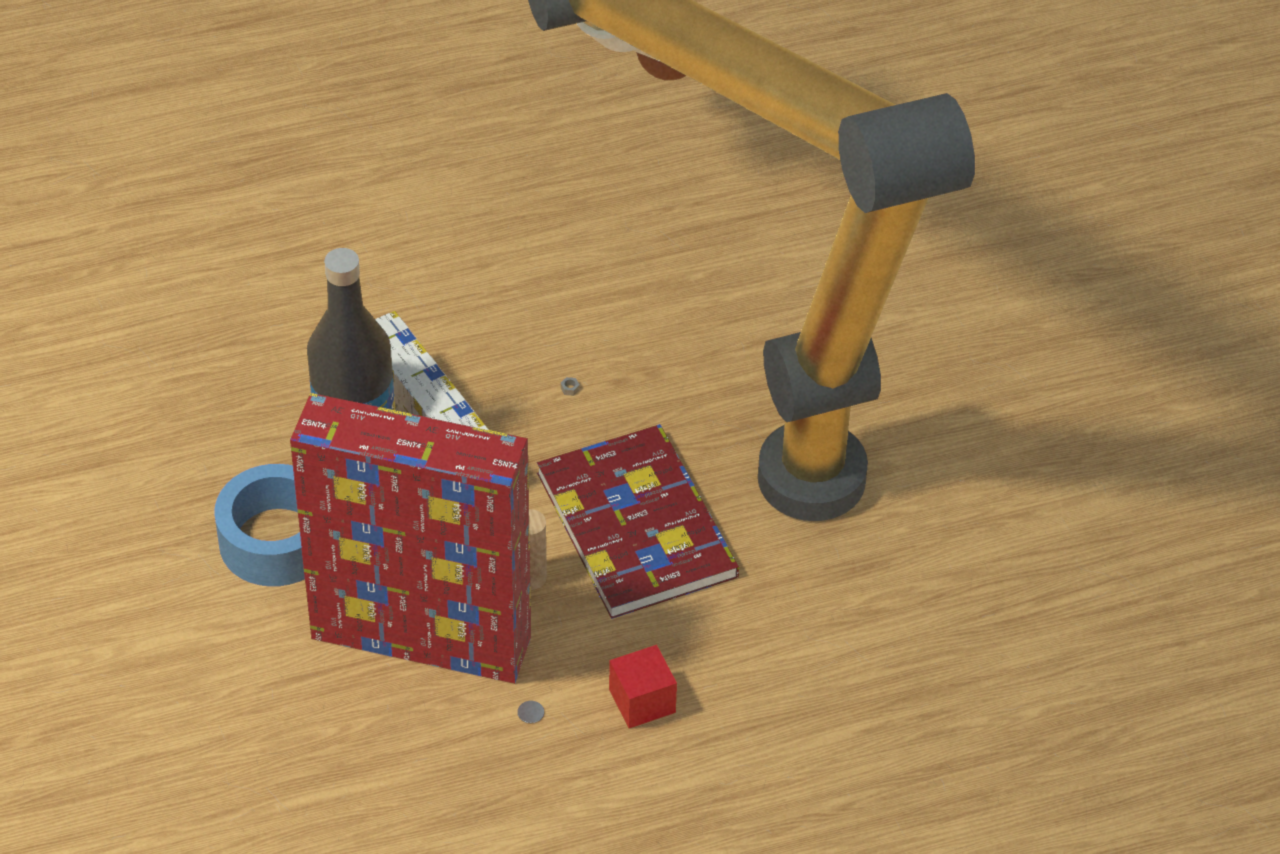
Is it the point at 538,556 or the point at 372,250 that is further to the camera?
the point at 372,250

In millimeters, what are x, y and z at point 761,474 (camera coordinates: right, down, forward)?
(114, 45, 2933)

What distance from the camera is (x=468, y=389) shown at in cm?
303.2

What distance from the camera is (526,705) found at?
2.789 metres

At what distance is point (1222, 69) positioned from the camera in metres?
3.344

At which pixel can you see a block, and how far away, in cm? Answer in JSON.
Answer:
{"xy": [642, 686], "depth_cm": 275.1}

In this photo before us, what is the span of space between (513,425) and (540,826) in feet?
1.502

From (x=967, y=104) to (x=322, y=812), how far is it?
109.2 cm

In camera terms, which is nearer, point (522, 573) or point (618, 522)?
point (522, 573)

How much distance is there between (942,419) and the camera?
301.8 centimetres

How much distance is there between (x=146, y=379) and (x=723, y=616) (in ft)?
2.046

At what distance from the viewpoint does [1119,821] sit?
2.722 m

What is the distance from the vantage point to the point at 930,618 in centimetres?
286.2

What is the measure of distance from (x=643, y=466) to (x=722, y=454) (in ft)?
0.273

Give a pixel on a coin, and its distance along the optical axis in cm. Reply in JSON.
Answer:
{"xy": [530, 712], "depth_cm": 278.4}

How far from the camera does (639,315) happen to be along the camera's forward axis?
309.9 cm

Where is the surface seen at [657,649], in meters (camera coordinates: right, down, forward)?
(0.016, 0.198, 2.778)

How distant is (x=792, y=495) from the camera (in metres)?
2.911

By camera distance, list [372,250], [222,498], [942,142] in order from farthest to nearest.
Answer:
[372,250] → [222,498] → [942,142]
